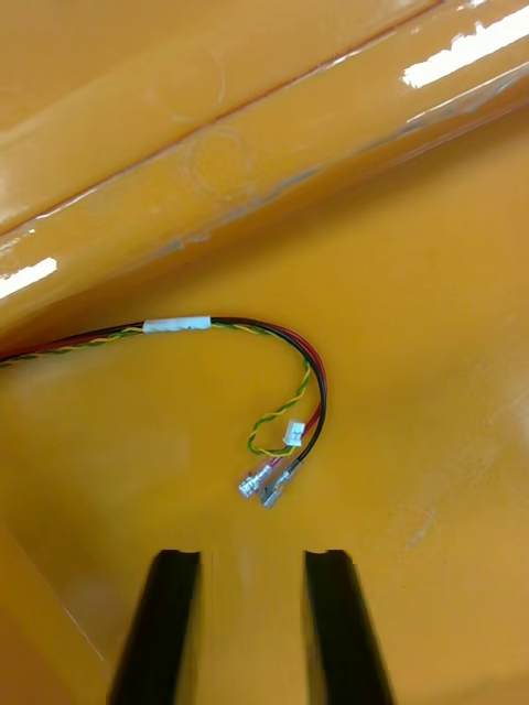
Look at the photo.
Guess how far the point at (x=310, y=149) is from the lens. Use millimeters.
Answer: Roughly 80 mm.
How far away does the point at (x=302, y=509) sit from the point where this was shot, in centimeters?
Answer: Its depth is about 17.5 cm.
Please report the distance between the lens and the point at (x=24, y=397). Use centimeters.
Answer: The point at (x=24, y=397) sits about 16.7 cm away.
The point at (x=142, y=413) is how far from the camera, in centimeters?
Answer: The camera is 16.6 cm from the point at (x=142, y=413).
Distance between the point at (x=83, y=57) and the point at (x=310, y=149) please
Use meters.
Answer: 0.096 m or so.
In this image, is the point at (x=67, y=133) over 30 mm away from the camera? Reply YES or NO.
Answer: YES.
